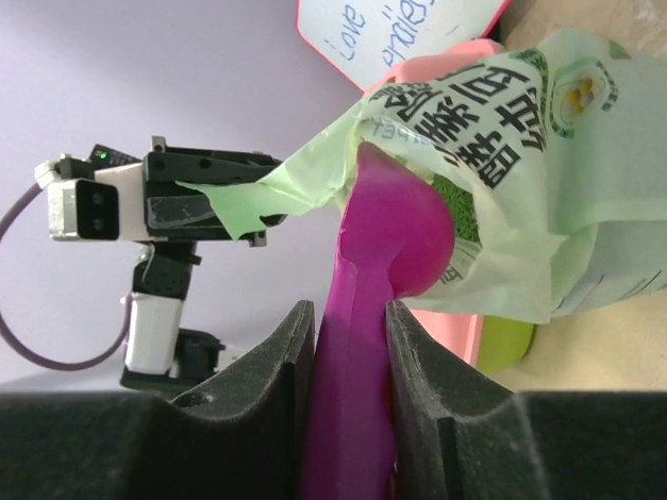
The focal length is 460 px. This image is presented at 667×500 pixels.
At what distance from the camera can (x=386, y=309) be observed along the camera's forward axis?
0.426 feet

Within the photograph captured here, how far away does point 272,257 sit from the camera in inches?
38.91

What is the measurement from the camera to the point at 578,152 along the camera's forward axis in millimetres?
189

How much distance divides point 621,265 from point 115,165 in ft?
1.24

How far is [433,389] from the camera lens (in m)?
0.07

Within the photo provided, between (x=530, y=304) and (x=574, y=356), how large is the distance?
0.846 ft

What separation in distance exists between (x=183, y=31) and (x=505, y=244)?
0.84m

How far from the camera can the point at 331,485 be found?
0.09m

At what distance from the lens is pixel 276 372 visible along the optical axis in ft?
0.28

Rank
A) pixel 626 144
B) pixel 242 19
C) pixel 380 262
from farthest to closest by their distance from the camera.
1. pixel 242 19
2. pixel 626 144
3. pixel 380 262

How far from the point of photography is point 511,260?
7.24 inches

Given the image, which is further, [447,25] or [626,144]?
[447,25]

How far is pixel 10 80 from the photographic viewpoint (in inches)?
33.09

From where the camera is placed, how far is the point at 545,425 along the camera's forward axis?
3.2 centimetres

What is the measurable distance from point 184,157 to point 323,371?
26.7cm

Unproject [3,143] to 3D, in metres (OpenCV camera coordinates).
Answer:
(-0.603, -0.195, 0.870)

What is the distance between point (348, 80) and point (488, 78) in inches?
29.37

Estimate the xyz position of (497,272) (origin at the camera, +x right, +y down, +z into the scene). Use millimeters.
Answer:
(67, 9, 187)

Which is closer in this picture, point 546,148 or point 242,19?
point 546,148

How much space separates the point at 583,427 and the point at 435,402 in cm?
3.6

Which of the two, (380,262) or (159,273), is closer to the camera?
(380,262)

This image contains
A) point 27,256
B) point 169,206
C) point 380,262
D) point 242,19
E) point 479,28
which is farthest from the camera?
point 27,256

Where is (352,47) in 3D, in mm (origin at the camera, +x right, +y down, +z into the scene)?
(32, -332, 761)
